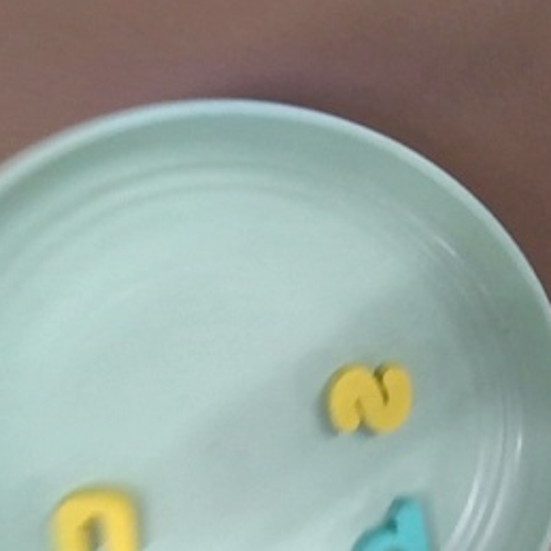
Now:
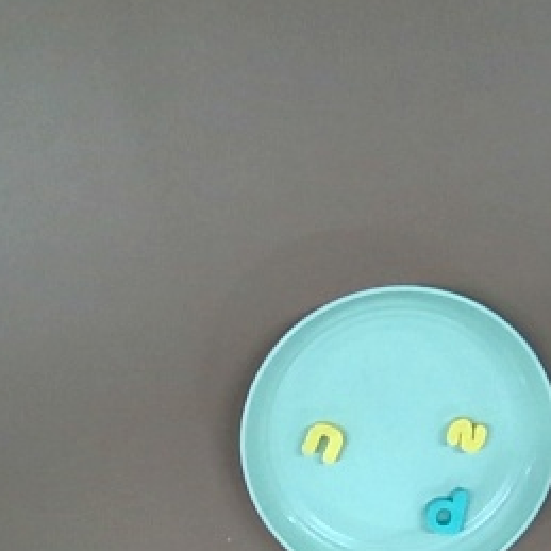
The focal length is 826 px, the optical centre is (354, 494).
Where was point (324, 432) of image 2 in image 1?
[88, 511]
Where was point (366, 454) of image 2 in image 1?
[194, 512]
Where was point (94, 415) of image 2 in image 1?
out of view
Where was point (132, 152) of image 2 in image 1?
out of view
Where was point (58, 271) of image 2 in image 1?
out of view
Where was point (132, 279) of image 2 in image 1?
out of view
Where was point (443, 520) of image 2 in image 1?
out of view
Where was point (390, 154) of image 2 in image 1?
out of view
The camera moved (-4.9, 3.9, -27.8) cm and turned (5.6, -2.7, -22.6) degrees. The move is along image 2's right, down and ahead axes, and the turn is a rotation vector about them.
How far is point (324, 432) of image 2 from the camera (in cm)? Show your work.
Same point in image 1: (88, 511)
Lens distortion: small
Corrected for the turn = (88, 511) rotated by (-5.6, 2.7, 22.6) degrees = (127, 494)
Shift in x = 127 - 324 = -197 px
Pixels from centre = 127 - 354 = -227 px
Depth = (focal length * move right - pixels from centre * move ahead) / shift = (826 * (-4.9) - (-227) * (-27.8)) / (-197) = (-4047.4 - 6310.6) / (-197) = -10358 / (-197) = 52.6 cm
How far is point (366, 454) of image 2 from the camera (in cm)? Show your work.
Same point in image 1: (194, 512)
Lens distortion: small
Corrected for the turn = (194, 512) rotated by (-5.6, 2.7, 22.6) degrees = (222, 535)
Shift in x = 222 - 366 = -144 px
Pixels from centre = 222 - 354 = -132 px
Depth = (focal length * move right - pixels from centre * move ahead) / shift = (826 * (-4.9) - (-132) * (-27.8)) / (-144) = (-4047.4 - 3669.6) / (-144) = -7717 / (-144) = 53.6 cm
